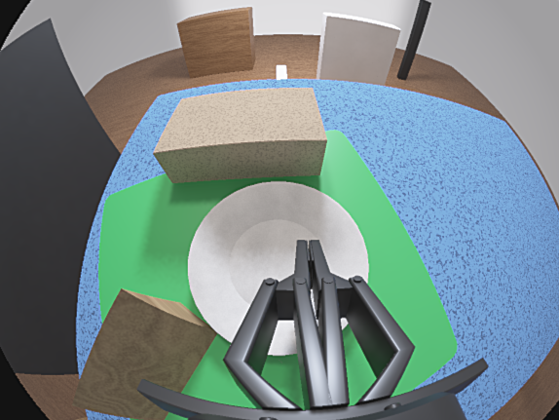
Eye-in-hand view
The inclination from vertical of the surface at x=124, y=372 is 29°.
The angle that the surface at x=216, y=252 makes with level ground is 27°.
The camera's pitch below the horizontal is 62°.
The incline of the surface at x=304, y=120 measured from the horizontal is 0°.
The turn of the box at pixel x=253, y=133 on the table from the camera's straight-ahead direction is 89°.
